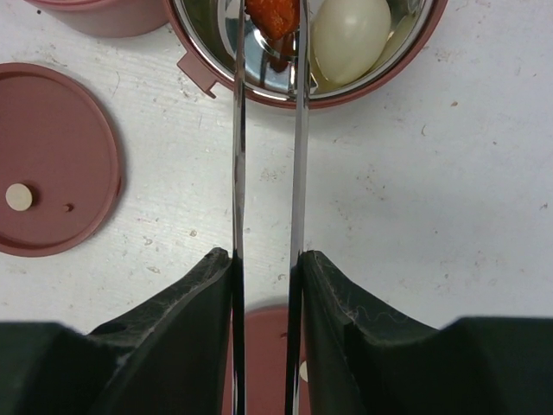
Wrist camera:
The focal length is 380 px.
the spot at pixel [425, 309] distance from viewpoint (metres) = 0.302
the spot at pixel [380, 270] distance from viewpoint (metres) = 0.298
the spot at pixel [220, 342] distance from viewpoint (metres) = 0.118
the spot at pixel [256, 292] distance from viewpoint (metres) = 0.303
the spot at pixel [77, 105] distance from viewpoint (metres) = 0.279
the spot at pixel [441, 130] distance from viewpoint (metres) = 0.280
